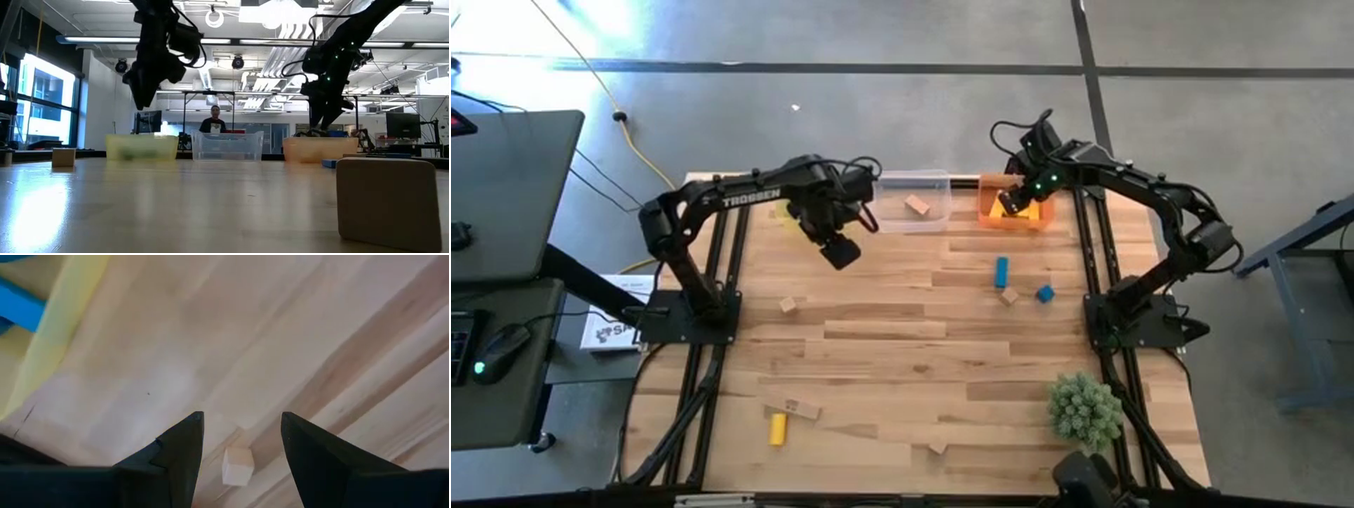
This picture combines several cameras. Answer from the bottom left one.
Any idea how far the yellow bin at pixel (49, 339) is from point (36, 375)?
3.3 cm

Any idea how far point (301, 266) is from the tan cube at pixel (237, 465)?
19.9 cm

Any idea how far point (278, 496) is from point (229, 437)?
12.1 cm

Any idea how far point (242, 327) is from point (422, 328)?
17.0 cm

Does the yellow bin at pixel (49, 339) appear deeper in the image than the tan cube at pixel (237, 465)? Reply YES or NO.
NO

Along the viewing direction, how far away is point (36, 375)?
16.7 cm

